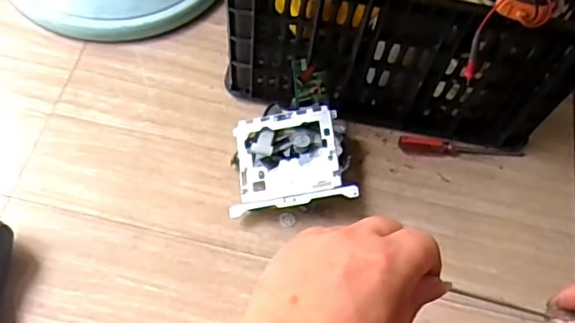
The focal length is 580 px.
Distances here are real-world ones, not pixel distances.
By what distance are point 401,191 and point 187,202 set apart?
1.018ft

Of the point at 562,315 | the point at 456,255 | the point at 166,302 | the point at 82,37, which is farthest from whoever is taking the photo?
the point at 82,37

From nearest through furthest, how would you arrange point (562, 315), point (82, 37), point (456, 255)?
point (562, 315)
point (456, 255)
point (82, 37)

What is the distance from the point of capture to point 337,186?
775 mm

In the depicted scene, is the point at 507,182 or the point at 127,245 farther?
the point at 507,182

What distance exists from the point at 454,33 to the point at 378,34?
0.304 feet

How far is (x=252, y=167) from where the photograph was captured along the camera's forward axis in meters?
0.812

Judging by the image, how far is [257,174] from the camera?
0.807 metres

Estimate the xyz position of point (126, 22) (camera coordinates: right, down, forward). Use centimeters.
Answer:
(-26.0, -22.4, 92.7)

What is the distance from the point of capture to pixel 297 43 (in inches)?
30.10

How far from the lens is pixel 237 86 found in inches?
34.84

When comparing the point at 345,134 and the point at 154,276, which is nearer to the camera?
the point at 154,276

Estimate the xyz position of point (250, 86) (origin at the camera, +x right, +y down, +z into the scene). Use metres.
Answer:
(-0.056, -0.113, 0.874)

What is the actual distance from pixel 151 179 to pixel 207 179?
0.082m

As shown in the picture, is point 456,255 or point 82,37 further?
point 82,37

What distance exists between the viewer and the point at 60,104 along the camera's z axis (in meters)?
0.873

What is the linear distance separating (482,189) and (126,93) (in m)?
0.566

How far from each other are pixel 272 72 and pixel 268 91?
0.117 ft

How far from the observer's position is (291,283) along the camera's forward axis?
0.286m

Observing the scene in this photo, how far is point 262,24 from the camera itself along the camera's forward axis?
29.40 inches

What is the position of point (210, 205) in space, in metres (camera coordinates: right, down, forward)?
(-0.109, 0.062, 0.816)

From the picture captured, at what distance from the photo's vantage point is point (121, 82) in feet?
2.978

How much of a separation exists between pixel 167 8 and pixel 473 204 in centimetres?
57.0
